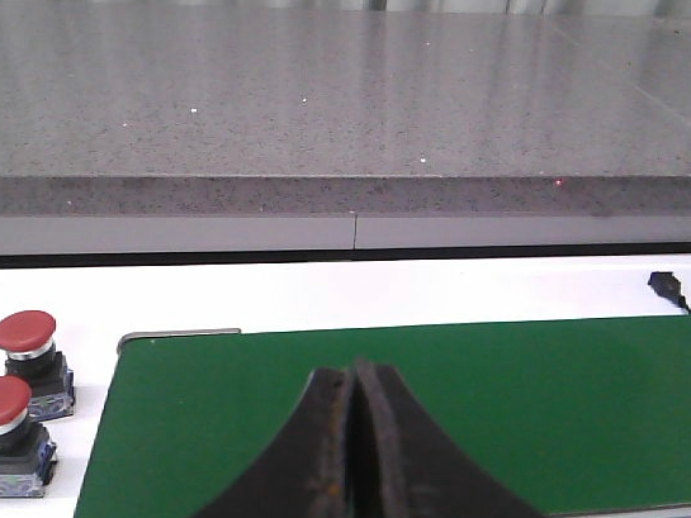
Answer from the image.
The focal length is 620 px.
Q: What depth does the camera see the red button at [23, 331] at? Use centimeters. Answer in JSON.
A: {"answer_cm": 40.7}
Q: Please report the left/right offset of the red button at [23, 331] from the gripper. Use centimeters. Answer in JSON. Count right as positive.
A: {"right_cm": -20.7}
